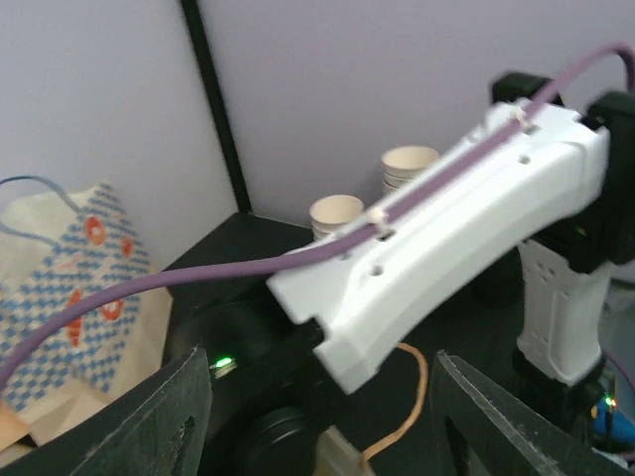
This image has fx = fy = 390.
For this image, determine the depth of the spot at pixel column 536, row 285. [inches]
13.0 in, roughly.
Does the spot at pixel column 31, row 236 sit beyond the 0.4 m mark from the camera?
yes
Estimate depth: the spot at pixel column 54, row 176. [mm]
It's 651 mm away.
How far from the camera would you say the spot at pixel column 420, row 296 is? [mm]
Around 182 mm.
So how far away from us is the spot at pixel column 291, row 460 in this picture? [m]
About 0.156 m.
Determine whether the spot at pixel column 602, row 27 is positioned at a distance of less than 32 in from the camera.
yes
